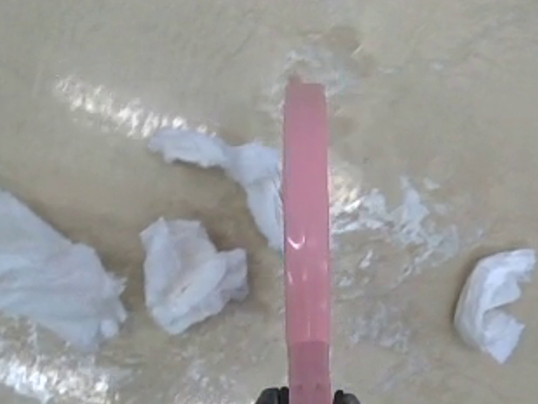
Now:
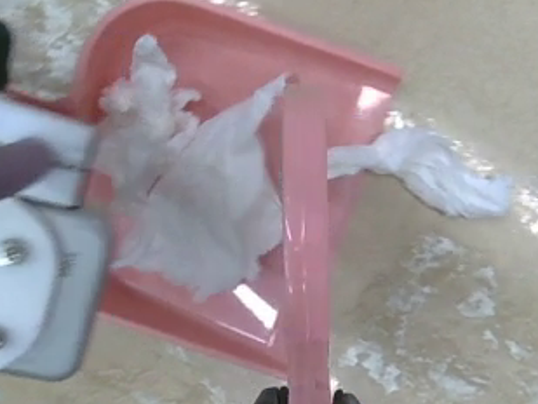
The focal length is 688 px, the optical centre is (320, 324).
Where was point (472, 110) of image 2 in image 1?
[24, 86]
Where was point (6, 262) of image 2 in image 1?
out of view
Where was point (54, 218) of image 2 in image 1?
out of view
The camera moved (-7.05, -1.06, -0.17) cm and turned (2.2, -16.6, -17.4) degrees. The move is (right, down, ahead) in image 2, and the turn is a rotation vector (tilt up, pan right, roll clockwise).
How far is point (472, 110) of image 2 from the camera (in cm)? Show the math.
Same point in image 1: (24, 86)
Lens distortion: small
Corrected for the turn = (24, 86) rotated by (-2.2, 16.6, 17.4) degrees = (311, 86)
Disparity in x = 311 - 472 = -161 px
Pixels from centre = 311 - 320 = -9 px
Depth = (focal length × move right - pixels from centre × move ahead) / disparity = (688 × (-7.05) - (-9) × (-0.17)) / (-161) = (-4850.4 - 1.53) / (-161) = -4851.93 / (-161) = 30.1 cm
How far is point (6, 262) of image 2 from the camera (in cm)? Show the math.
Same point in image 1: out of view, so can't triangulate
Depth ≈ 14.2 cm
